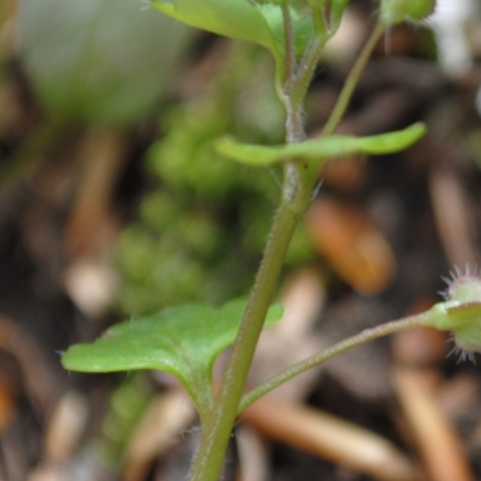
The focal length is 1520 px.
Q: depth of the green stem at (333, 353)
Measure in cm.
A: 6.7cm
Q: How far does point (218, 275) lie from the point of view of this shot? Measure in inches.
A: 4.2in
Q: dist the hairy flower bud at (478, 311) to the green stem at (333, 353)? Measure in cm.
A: 0.7cm
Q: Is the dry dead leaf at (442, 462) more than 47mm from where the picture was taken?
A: yes
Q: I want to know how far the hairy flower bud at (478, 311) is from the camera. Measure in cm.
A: 6.6cm
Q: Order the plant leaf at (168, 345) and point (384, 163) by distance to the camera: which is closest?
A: the plant leaf at (168, 345)
